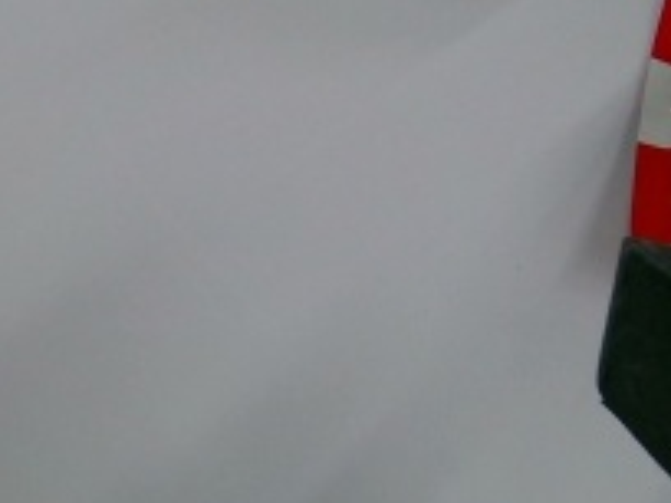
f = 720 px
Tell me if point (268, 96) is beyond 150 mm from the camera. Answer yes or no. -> yes
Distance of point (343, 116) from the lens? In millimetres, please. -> 280 mm
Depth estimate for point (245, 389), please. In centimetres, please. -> 20.3 cm
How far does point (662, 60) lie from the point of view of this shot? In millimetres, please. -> 303 mm
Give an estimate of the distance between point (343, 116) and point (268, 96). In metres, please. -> 0.032 m
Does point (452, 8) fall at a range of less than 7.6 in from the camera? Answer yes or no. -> no
